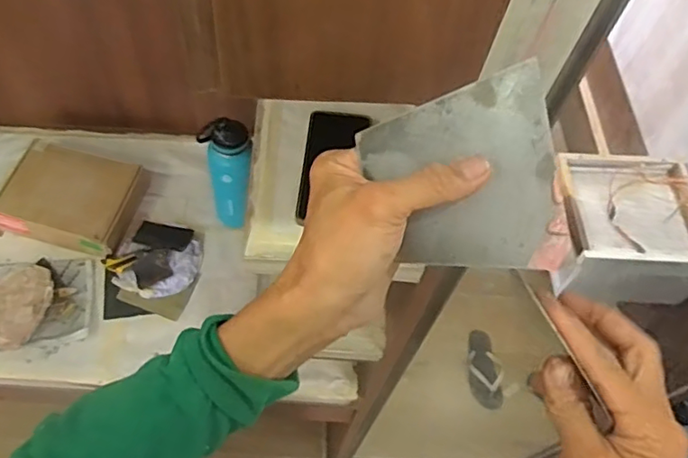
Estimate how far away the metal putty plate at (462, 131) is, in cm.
31.6
